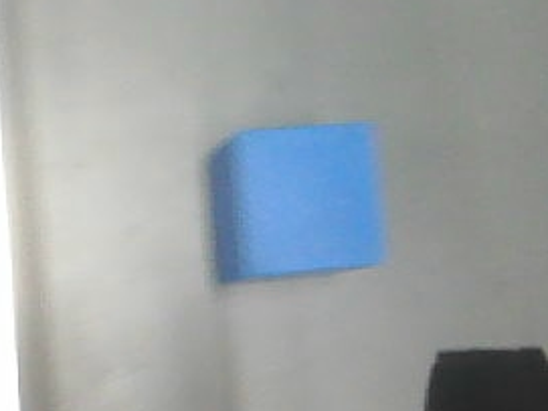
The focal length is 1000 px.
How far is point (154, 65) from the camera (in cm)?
26.6
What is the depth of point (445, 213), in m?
0.277
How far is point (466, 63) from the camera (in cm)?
28.7
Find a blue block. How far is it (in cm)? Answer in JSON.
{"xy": [294, 189], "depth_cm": 23.2}
